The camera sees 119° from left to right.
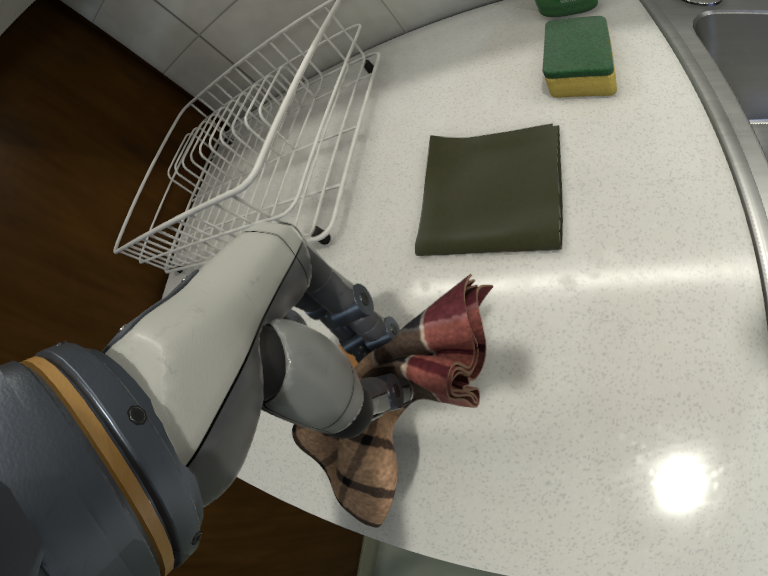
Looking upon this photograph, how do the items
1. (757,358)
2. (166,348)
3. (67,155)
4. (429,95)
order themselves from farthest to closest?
1. (67,155)
2. (429,95)
3. (757,358)
4. (166,348)

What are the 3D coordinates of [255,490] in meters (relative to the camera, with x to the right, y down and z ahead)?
(-0.298, 0.470, 0.737)

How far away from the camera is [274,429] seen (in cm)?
32.6

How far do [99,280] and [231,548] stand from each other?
0.64 metres

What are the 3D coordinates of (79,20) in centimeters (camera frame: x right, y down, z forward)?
(-58.7, -51.6, 40.5)

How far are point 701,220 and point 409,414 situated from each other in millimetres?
253

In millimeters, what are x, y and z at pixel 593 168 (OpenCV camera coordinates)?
(162, -92, 245)

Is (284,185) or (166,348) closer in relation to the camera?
(166,348)

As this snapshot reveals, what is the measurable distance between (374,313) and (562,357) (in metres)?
0.13

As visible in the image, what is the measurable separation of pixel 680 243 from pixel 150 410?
0.28 meters

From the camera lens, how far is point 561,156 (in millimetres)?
264

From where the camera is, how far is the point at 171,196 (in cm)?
62.8

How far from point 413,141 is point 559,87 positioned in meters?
0.16

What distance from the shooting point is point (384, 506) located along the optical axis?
17.7 cm

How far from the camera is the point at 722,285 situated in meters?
0.17

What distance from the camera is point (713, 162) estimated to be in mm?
187

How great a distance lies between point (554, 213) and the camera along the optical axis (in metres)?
0.24

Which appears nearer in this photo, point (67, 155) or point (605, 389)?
point (605, 389)

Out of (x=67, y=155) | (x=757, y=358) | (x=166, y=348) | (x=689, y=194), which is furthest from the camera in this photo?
(x=67, y=155)

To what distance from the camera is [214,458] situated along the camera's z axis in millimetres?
68

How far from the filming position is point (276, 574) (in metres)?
0.74

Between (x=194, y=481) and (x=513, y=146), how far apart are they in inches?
12.39
